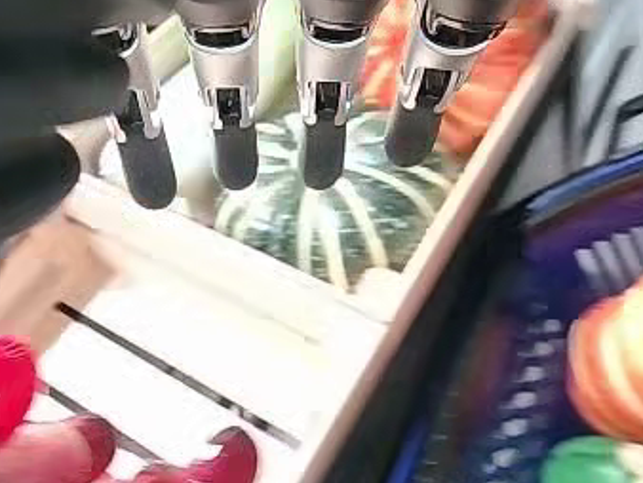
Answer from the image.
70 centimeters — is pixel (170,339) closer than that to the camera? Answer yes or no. yes
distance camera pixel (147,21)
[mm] 65 millimeters
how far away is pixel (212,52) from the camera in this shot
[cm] 14.2 centimeters
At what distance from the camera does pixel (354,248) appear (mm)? 454 millimeters
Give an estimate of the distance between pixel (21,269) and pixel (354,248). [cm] 31.4 centimeters
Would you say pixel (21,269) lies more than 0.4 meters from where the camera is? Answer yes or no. yes
